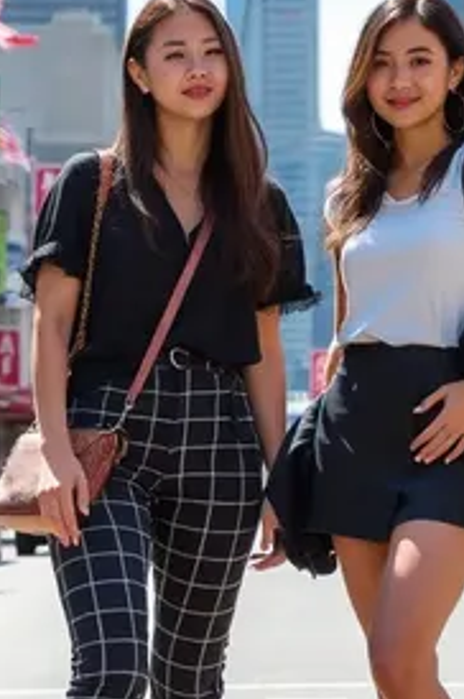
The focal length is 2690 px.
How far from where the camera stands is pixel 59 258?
5209 millimetres

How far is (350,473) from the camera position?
16.9 feet

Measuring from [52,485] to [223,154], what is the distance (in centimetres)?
84

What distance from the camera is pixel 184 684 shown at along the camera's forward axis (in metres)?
5.33

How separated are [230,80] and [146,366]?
25.4 inches

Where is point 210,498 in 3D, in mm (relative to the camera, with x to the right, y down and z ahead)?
(-42, 289, 5214)

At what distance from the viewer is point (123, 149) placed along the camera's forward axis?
17.6 feet

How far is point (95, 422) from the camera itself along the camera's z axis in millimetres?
5169

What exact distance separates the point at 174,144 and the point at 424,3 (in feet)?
1.89

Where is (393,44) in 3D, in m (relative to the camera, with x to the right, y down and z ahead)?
(0.33, -0.61, 5.40)

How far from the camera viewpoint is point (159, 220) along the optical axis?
5.27 m

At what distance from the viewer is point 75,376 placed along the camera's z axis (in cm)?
528

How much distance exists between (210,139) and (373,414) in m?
0.71

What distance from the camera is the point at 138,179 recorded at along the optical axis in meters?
5.31

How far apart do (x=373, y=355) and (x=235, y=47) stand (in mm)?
688

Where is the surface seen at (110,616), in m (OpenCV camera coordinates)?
(-0.22, 0.49, 4.97)

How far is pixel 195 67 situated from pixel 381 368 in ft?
2.35

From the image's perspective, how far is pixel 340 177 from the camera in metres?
5.52
